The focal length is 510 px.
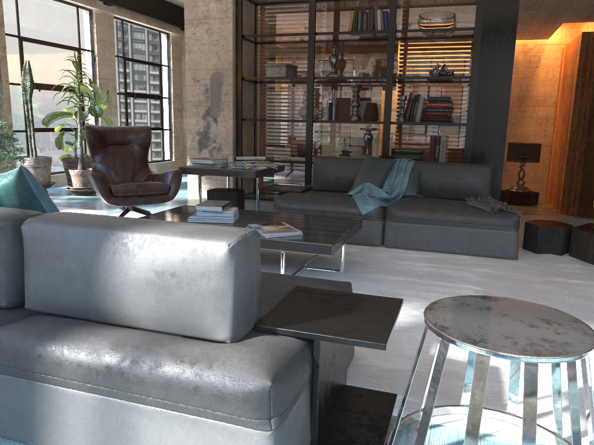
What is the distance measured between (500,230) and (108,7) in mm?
7308

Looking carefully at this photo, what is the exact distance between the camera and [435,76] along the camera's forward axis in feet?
19.0

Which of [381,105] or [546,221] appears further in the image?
[381,105]

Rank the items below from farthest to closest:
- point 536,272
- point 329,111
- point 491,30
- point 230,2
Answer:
1. point 329,111
2. point 230,2
3. point 491,30
4. point 536,272

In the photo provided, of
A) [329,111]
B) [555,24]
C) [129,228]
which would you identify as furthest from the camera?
[555,24]

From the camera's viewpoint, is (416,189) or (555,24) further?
(555,24)

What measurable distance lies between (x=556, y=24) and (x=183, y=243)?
29.9 ft

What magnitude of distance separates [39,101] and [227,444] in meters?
7.28

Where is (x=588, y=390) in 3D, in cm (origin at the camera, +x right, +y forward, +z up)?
(82, 145, -47)

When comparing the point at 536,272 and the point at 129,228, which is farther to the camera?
the point at 536,272

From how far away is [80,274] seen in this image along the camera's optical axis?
5.26 ft

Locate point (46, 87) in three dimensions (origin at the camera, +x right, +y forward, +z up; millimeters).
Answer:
(-3613, 7409, 1942)

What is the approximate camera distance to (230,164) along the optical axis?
4.81 meters

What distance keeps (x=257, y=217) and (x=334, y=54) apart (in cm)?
344

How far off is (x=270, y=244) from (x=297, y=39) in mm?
4299

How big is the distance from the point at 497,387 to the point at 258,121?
5.68m

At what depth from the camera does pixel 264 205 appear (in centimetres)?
629

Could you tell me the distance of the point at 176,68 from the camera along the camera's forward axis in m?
10.5

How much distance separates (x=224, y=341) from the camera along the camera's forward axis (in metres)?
1.51

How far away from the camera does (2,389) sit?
160 centimetres

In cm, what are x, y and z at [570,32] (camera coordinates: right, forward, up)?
(537, 1010, 374)

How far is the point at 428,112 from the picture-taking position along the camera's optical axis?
6175mm

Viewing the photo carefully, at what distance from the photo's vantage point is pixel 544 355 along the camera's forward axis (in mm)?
1231
